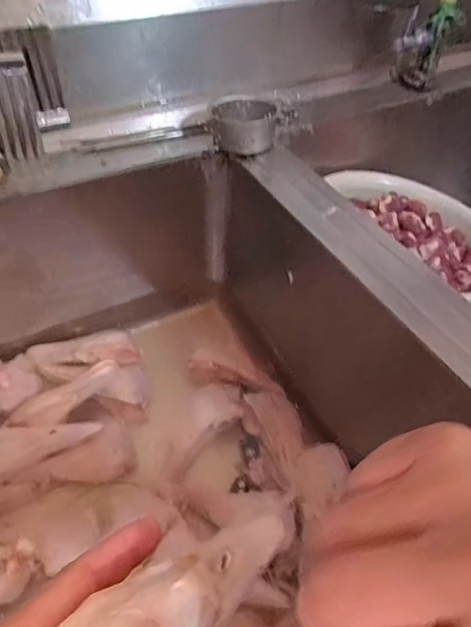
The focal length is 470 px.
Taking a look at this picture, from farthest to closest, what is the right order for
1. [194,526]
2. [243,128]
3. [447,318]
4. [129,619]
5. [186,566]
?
[243,128] → [194,526] → [447,318] → [186,566] → [129,619]

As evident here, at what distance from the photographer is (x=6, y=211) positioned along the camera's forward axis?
52.4 cm

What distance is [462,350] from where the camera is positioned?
32.5 centimetres

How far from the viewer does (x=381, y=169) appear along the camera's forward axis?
0.680 meters

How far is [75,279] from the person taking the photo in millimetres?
575

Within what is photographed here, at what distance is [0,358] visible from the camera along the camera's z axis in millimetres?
557

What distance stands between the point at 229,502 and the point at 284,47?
20.27 inches

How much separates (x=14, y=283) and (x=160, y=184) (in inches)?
8.16

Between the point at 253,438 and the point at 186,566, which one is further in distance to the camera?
the point at 253,438

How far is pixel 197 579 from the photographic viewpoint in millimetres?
182

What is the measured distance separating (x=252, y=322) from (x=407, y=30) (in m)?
0.401

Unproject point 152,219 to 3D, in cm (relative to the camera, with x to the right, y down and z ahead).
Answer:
(-10.1, -11.6, 57.5)

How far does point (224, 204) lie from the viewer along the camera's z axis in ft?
1.811

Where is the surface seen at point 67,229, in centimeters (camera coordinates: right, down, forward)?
(-19.8, -10.0, 55.3)

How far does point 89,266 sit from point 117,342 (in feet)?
0.328

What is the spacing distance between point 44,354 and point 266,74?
43.2 cm

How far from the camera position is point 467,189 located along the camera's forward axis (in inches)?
37.58

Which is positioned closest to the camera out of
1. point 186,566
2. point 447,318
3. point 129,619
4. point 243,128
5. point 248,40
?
point 129,619

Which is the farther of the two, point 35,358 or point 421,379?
point 35,358

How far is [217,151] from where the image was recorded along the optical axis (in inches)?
20.10

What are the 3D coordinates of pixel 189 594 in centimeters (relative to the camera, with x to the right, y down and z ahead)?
(-1.7, 10.6, 17.6)

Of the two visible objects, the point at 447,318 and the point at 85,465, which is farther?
the point at 85,465

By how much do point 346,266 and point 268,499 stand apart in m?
0.232
